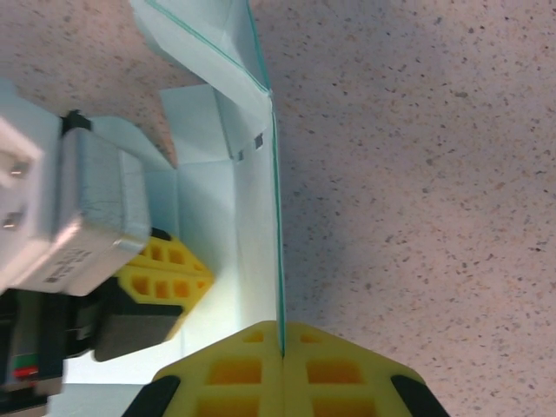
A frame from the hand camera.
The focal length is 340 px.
If I'm looking through this camera, how far away is pixel (324, 272)? Give it in mm. Answer: about 211 mm
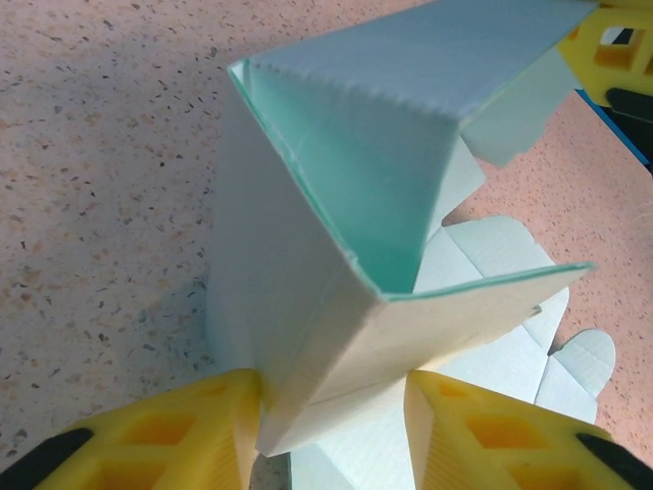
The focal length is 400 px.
If I'm looking through this camera, how far away is pixel (86, 395)? Give it in mm. Answer: about 117 mm
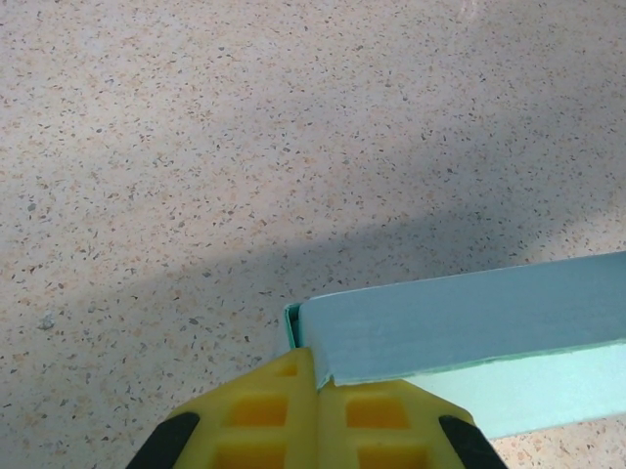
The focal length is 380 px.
If I'm looking through this camera, how far away is pixel (177, 15)? Give it in mm. Answer: about 300 mm
